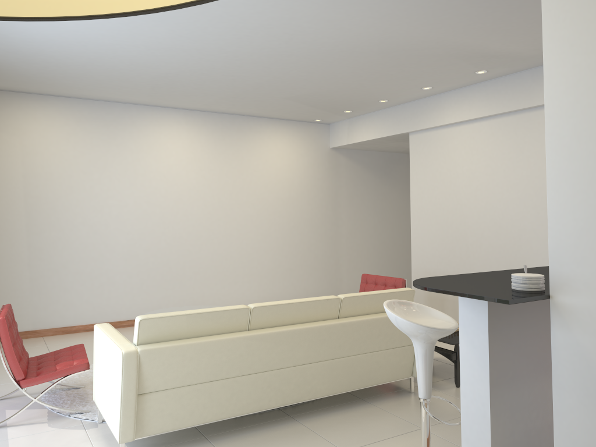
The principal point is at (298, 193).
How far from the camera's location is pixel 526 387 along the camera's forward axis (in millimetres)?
2765

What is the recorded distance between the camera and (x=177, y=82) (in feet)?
20.8

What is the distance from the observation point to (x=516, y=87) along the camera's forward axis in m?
5.97

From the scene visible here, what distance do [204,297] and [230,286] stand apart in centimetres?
46

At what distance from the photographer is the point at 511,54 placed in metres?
5.29

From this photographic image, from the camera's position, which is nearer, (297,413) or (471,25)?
(297,413)

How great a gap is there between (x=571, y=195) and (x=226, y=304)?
6.59 metres

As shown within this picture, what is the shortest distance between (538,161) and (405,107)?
7.43 feet

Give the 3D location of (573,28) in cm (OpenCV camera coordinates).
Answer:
(113, -68, 212)

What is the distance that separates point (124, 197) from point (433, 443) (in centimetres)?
537

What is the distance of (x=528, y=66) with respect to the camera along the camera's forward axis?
5710 millimetres

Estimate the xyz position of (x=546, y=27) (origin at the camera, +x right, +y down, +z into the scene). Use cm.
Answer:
(107, -71, 222)

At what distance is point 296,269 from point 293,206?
106 cm

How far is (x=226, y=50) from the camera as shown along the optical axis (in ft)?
16.7

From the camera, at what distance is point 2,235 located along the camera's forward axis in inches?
258

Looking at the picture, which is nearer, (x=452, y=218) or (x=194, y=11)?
(x=194, y=11)

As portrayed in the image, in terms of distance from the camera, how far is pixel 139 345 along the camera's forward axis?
3253 millimetres

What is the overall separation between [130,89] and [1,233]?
244 cm

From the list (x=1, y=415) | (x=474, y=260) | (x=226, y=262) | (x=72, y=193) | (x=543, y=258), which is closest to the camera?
(x=1, y=415)

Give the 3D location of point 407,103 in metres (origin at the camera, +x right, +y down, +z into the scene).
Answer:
(1.60, -1.30, 7.52)

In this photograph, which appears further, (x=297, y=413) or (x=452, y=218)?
(x=452, y=218)

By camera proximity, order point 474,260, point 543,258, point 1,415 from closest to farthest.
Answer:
point 1,415 < point 543,258 < point 474,260

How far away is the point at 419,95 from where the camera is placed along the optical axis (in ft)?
23.2
